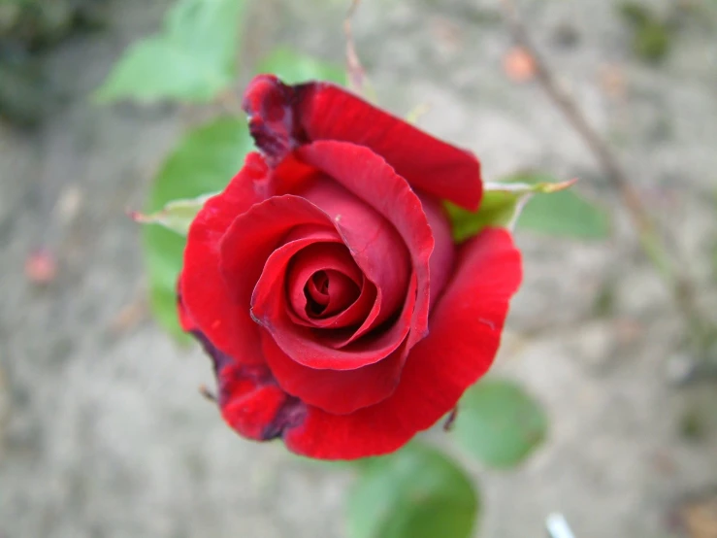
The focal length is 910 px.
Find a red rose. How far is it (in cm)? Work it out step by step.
Pixel: (342, 276)
Edges: (327, 84), (356, 456)
Size in pixels = sqrt((356 - 327)^2 + (456 - 84)^2) = 373 px
Real size ≈ 6.4 cm
Depth = focal length * real size / size in pixels = 910 * 6.4 / 373 = 15.6 cm
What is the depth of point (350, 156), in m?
0.151
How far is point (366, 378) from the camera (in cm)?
15.4
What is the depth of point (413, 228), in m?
0.146
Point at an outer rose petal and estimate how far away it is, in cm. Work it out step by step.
Pixel: (358, 127)
Edges: (245, 92), (480, 180)
Size in pixels = sqrt((480 - 245)^2 + (180 - 92)^2) = 251 px
Real size ≈ 4.4 cm
Depth = focal length * real size / size in pixels = 910 * 4.4 / 251 = 16.0 cm
